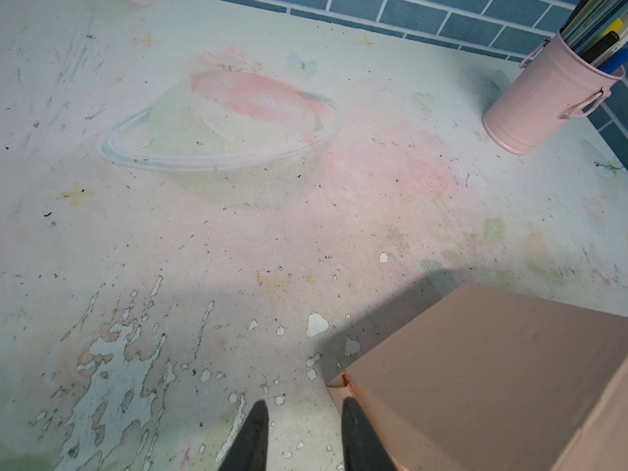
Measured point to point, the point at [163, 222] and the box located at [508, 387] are 27.1 centimeters apart.
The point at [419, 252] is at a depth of 29.7 centimeters.
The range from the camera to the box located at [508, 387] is 13.7 centimeters.
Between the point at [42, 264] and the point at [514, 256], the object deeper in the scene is the point at [514, 256].
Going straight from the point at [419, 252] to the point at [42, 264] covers 34.1 centimeters.
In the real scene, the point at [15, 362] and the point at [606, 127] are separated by 98.0 centimeters, point to point.
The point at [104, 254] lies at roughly 21.0 centimeters from the camera.
